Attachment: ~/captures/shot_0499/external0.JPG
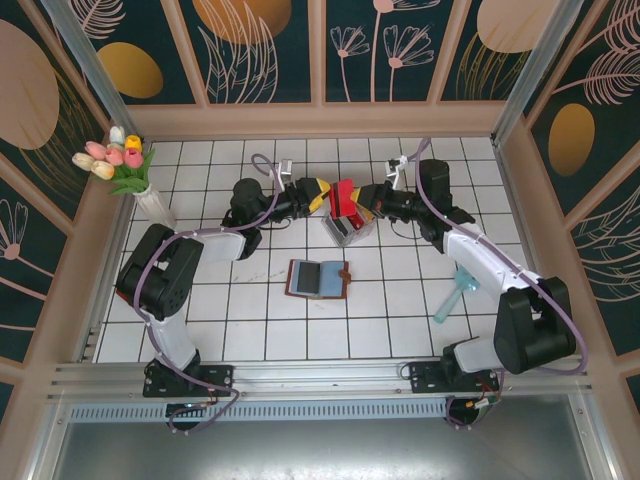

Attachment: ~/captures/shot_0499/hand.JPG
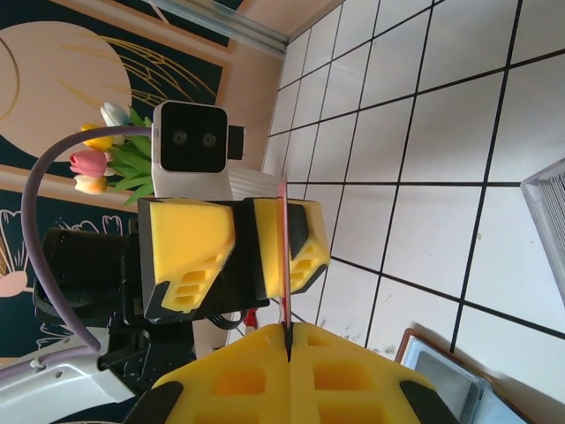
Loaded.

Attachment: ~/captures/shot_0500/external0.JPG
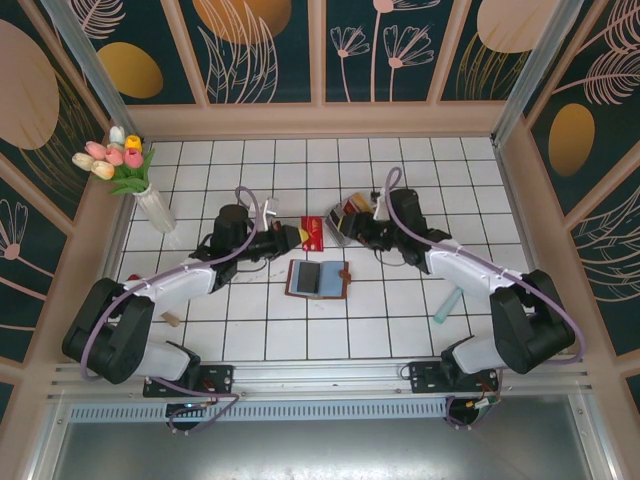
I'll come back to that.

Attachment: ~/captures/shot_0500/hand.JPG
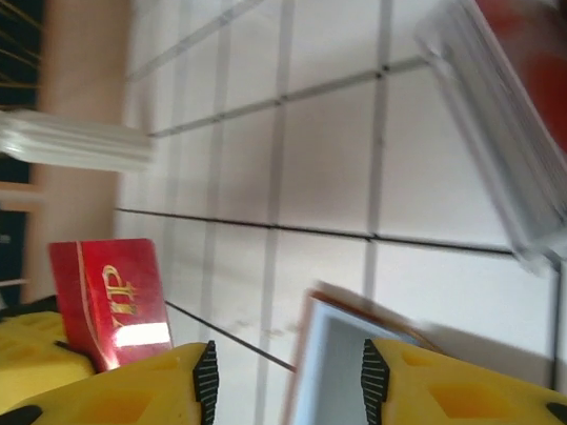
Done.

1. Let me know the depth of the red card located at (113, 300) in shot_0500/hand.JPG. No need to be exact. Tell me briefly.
Looks like 137 mm.
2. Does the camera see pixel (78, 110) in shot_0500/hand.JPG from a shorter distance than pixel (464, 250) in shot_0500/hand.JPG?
No
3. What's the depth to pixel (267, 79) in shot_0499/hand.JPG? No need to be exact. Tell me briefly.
Depth: 781 mm.
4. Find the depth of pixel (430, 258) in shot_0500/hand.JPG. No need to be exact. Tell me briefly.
Depth: 219 mm.
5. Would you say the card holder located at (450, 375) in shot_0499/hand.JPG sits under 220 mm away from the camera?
No
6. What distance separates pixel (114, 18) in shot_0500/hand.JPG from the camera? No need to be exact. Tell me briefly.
The depth is 689 mm.
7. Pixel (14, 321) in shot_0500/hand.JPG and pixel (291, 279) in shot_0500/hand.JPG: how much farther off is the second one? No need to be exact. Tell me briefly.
Just about 127 mm.
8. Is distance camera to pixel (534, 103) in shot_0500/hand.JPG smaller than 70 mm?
No
